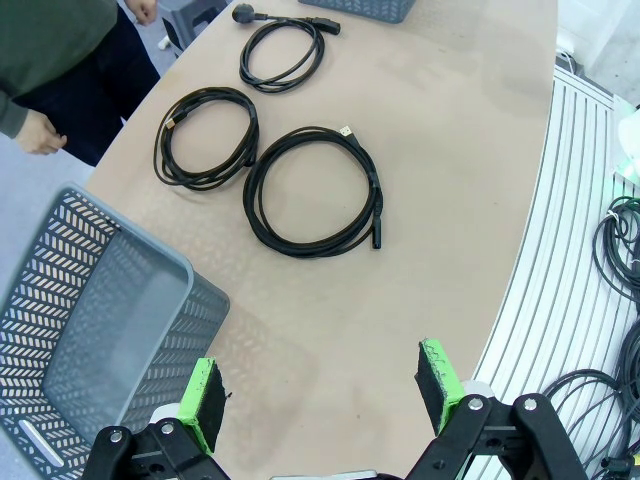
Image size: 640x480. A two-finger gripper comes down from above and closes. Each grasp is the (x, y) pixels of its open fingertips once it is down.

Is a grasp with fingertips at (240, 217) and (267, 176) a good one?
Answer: No

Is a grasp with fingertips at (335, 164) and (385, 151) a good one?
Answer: Yes

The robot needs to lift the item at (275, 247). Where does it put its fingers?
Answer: [[238, 208], [266, 200]]

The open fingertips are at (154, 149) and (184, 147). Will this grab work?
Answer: Yes

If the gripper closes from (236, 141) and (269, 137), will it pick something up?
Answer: Yes

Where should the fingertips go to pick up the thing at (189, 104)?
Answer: [[154, 152], [185, 149]]

